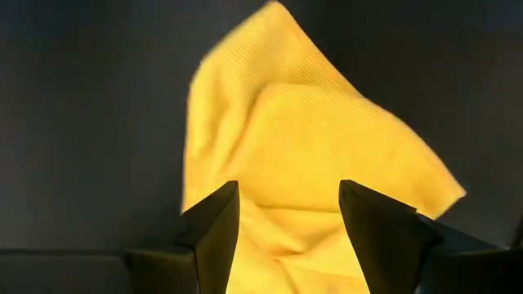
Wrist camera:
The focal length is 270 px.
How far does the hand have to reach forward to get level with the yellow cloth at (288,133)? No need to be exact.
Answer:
7 cm
